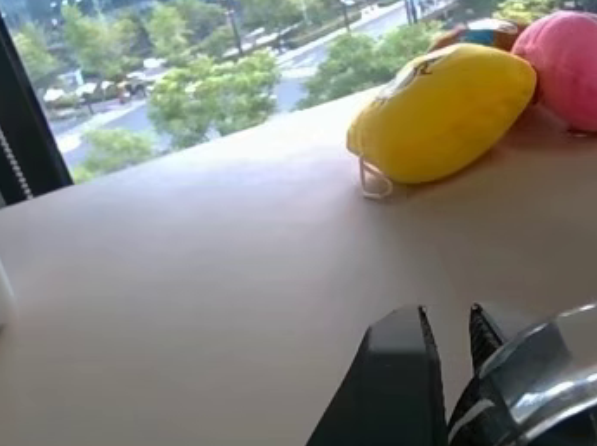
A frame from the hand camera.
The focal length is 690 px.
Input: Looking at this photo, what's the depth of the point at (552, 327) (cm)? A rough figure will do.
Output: 8 cm
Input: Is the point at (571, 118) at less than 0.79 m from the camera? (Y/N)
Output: Y
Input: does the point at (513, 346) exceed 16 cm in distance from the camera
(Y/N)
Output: N
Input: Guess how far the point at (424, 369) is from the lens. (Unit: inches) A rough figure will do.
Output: 3 in
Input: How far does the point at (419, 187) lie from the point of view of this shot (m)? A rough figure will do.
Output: 0.35 m
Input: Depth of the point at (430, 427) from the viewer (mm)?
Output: 65 mm
